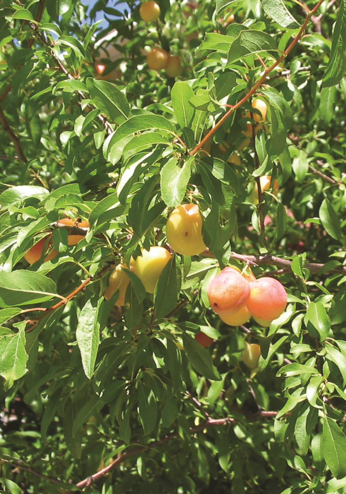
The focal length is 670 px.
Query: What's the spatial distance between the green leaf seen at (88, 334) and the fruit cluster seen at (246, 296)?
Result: roughly 133mm
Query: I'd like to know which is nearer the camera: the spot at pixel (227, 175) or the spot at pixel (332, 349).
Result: The spot at pixel (227, 175).
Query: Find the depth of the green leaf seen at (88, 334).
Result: Around 523mm.
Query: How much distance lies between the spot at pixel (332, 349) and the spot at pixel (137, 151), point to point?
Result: They're about 254mm apart.
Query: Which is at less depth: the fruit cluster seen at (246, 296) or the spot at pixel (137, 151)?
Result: The spot at pixel (137, 151), it seems.
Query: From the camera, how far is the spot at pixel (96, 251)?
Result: The camera is 551mm from the spot at pixel (96, 251).
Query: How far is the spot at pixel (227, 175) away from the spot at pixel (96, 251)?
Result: Just about 134mm.
